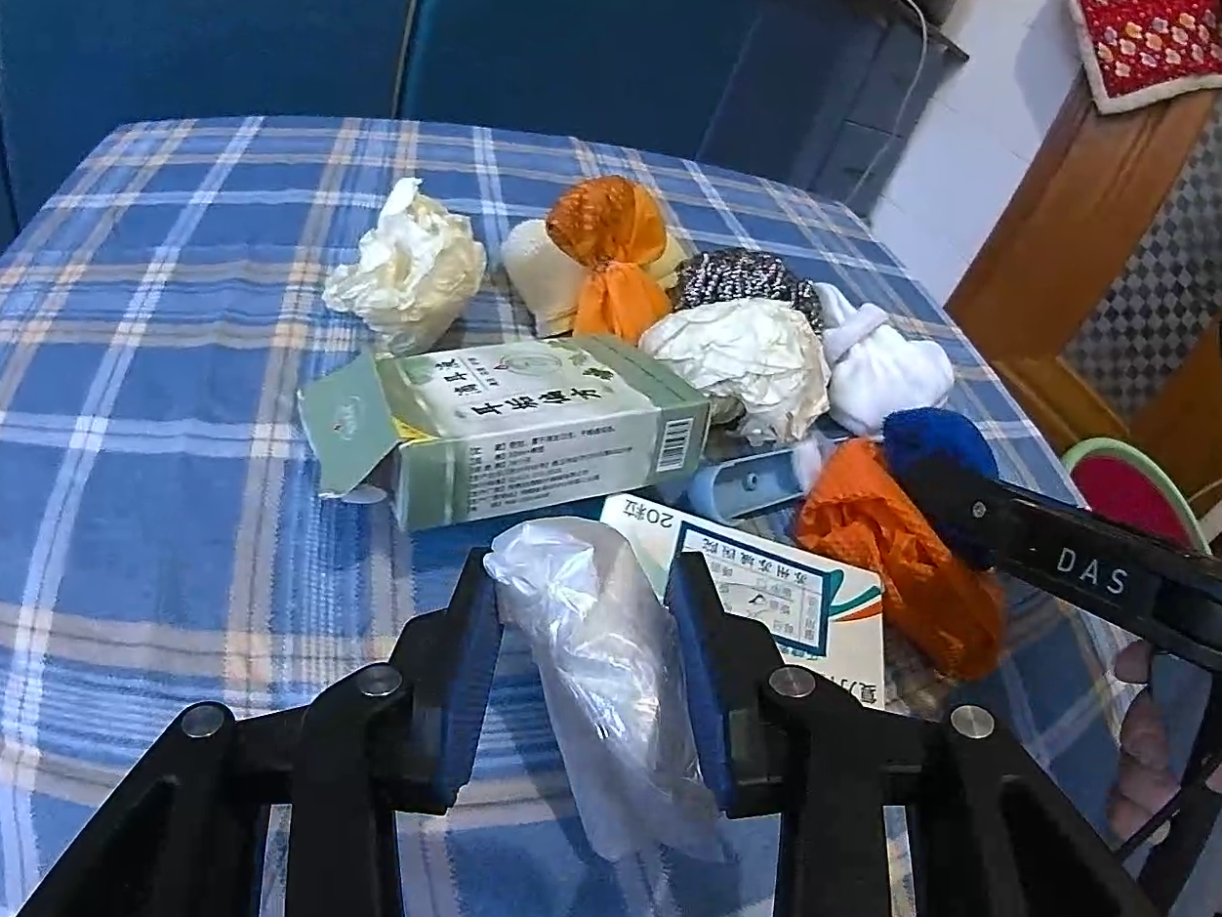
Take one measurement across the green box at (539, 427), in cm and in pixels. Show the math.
Actual size: about 10.3 cm
Opposite edges: (313, 449), (709, 412)
Size in the image = sqrt((709 - 313)^2 + (449 - 412)^2) = 398 px
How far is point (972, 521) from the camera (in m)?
0.152
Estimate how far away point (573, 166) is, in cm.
35.4
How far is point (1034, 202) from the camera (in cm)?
99.3
